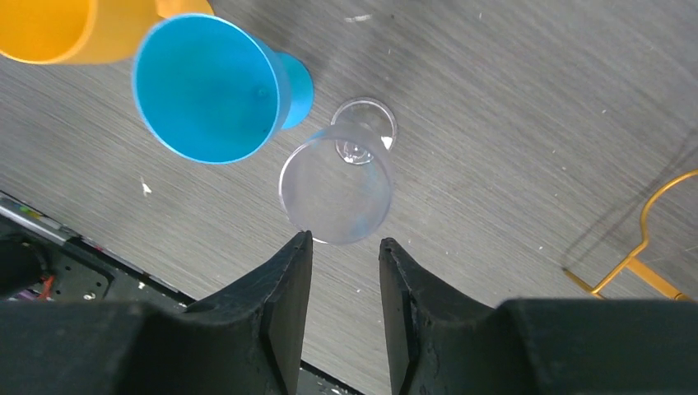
How far are the pincers' tips from the blue cup at <224, 90>, in inches?
=> About 7.7 inches.
